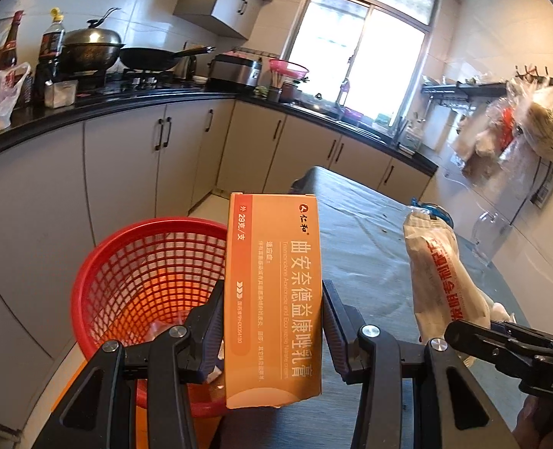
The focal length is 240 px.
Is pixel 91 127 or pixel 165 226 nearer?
pixel 165 226

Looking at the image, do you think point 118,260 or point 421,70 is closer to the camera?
point 118,260

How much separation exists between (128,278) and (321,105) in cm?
191.0

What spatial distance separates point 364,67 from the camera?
1.587 metres

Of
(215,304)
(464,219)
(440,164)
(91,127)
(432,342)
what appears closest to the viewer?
(432,342)

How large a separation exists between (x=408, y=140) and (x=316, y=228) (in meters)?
1.964

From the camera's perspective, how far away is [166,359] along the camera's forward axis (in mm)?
61

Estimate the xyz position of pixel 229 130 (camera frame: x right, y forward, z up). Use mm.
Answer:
(-314, 1476, 630)

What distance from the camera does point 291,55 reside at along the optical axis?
1.655 metres

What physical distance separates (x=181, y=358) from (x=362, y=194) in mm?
556

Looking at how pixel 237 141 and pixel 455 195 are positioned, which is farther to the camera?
pixel 237 141

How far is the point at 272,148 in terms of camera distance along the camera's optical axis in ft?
4.885

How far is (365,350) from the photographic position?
0.229 ft

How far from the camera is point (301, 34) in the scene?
154.6 centimetres

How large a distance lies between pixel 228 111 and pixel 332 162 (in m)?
0.744

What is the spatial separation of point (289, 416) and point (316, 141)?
4.834ft

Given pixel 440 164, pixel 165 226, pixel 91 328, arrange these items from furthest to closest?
pixel 440 164 > pixel 165 226 > pixel 91 328

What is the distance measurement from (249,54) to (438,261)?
2125 mm

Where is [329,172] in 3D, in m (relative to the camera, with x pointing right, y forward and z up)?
(0.140, 0.600, 0.136)

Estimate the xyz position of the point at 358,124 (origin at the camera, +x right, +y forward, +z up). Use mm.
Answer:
(662, 1699, 808)

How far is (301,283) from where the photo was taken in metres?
0.104

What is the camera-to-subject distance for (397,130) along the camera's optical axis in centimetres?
166.8

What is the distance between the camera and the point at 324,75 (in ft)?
5.539
